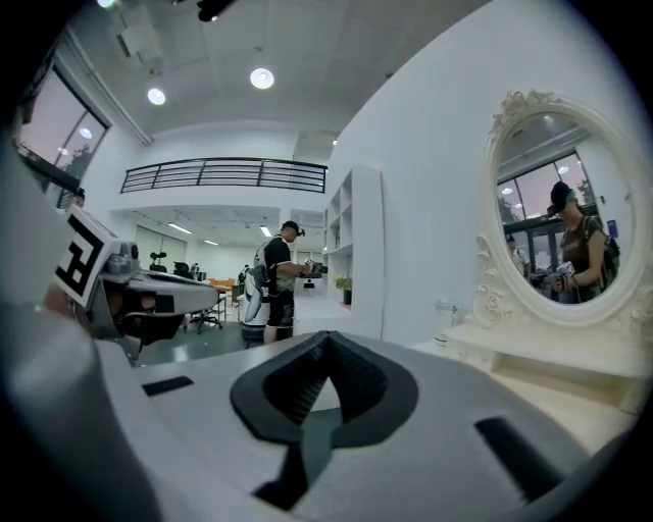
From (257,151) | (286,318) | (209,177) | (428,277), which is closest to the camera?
(428,277)

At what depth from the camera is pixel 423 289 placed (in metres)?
0.719

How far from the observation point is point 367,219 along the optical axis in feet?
3.598

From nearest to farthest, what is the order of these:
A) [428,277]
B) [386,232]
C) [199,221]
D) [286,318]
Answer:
[428,277]
[386,232]
[286,318]
[199,221]

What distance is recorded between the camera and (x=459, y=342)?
34.8 centimetres

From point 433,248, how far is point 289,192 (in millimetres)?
3341

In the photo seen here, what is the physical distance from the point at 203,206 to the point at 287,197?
198.7cm

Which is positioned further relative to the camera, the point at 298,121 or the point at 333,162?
the point at 298,121

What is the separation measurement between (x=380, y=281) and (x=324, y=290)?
1.045 m

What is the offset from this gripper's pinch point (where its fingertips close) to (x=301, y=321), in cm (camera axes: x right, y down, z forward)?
(-16.4, 36.5, 80.1)

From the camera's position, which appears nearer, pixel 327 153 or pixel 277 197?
pixel 277 197

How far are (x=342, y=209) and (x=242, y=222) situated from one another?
12.947 feet

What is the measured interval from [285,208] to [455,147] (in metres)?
3.212

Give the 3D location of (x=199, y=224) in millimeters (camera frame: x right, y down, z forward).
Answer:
(-4134, -967, 4012)

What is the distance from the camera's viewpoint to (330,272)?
1730 millimetres

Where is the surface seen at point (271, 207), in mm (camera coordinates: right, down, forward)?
(-1258, -1054, 3200)

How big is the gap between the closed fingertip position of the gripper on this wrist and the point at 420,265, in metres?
0.823

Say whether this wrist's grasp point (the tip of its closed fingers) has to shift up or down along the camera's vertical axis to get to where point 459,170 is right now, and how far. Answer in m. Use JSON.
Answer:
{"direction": "up", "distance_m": 0.428}

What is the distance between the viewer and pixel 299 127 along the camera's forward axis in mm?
3714

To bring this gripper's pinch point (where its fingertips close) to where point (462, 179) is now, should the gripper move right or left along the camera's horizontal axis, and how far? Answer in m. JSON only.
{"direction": "right", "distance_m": 0.589}

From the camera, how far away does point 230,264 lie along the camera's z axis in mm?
5193

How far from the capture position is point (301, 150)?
4059 millimetres

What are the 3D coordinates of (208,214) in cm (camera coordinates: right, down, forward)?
(-324.3, -109.2, 345.8)

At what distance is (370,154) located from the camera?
1.362 m

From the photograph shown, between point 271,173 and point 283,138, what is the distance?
1.453m

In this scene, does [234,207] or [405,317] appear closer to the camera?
[405,317]

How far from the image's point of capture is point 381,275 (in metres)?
1.073
